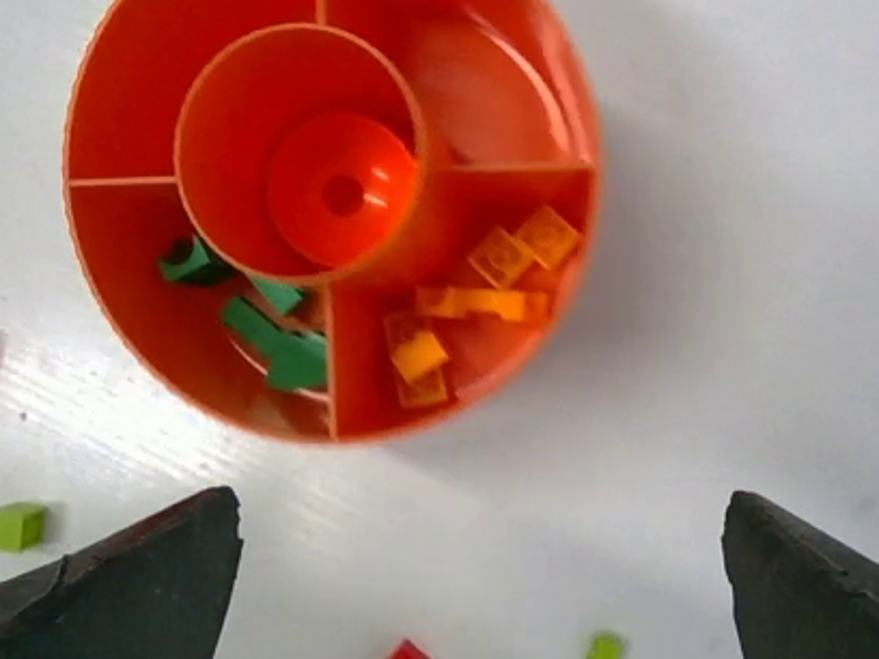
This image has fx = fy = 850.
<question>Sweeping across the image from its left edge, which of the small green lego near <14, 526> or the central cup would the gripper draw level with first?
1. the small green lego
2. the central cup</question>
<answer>1</answer>
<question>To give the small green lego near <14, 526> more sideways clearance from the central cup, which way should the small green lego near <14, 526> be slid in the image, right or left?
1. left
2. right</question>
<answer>1</answer>
